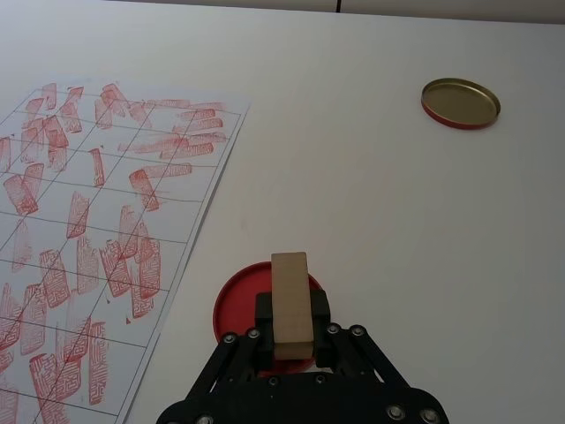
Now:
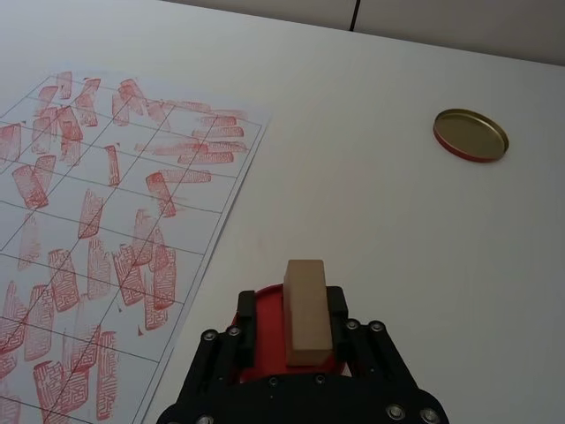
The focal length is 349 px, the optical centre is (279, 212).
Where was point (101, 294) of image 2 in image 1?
[90, 288]
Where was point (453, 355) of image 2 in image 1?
[439, 320]
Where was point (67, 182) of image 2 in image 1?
[55, 187]
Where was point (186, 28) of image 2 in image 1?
[164, 29]
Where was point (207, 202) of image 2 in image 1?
[188, 193]
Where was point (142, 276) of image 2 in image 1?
[128, 268]
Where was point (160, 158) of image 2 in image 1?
[142, 156]
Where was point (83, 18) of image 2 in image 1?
[65, 32]
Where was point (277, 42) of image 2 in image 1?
[254, 32]
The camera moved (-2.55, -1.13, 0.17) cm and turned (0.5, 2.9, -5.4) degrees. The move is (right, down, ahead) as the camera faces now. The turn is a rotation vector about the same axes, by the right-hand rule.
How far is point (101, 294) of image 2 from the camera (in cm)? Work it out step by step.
In image 1: (90, 288)
Lens distortion: small
Without the rotation = (90, 288) rotated by (-0.5, -2.9, 5.4) degrees = (59, 274)
Disparity in x = 59 - 101 = -42 px
Pixels from centre = 59 - 279 = -220 px
Depth = (focal length * move right - pixels from centre * move ahead) / disparity = (349 * (-2.55) - (-220) * 0.17) / (-42) = (-889.95 - (-37.4)) / (-42) = -852.55 / (-42) = 20.3 cm
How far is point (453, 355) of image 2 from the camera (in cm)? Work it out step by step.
In image 1: (439, 320)
Lens distortion: small
Without the rotation = (439, 320) rotated by (-0.5, -2.9, 5.4) degrees = (408, 335)
Disparity in x = 408 - 453 = -45 px
Pixels from centre = 408 - 279 = 129 px
Depth = (focal length * move right - pixels from centre * move ahead) / disparity = (349 * (-2.55) - 129 * 0.17) / (-45) = (-889.95 - 21.93) / (-45) = -911.88 / (-45) = 20.3 cm
